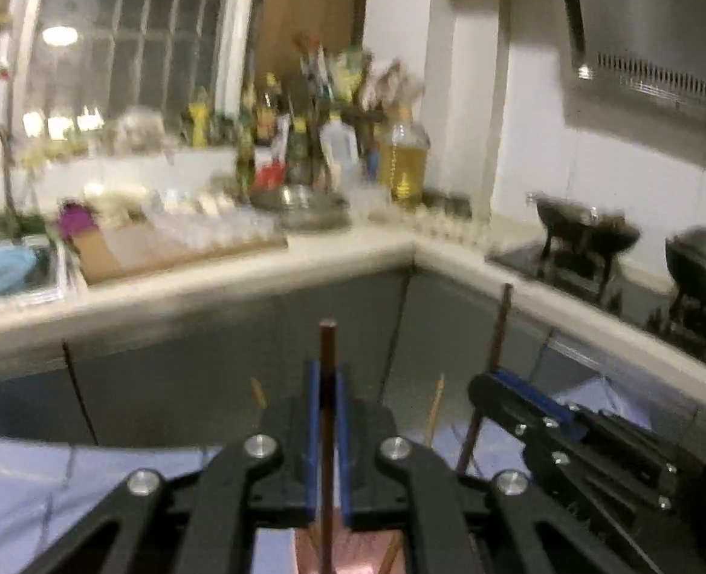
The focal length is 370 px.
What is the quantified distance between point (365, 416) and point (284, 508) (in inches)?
1.53

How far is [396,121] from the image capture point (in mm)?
984

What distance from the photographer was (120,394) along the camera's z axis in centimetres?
47.3

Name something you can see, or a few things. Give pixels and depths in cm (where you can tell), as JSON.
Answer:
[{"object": "brown chopstick", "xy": [327, 354]}, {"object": "oil jug", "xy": [404, 160], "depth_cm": 100.7}, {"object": "light blue checked cloth", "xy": [17, 499]}, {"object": "L-shaped kitchen counter", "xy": [259, 275], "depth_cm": 59.2}]

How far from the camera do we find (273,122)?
3.483 feet

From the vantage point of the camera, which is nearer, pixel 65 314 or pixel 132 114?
pixel 65 314

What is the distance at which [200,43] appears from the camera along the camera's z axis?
0.992 m

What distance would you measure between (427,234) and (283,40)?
80.2 centimetres

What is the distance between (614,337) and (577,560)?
2.201 feet

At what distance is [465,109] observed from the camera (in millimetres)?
1117

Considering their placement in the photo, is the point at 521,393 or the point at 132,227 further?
the point at 132,227

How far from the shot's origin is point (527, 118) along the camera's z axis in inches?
41.55

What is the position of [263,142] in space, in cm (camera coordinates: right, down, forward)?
(-27.1, -44.7, 106.6)

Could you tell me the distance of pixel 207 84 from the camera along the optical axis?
1.029m

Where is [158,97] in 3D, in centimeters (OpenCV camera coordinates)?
(-62.2, -62.1, 98.0)

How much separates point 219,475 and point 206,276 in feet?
1.706

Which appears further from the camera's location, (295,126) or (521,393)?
(295,126)

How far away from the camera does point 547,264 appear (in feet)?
2.702
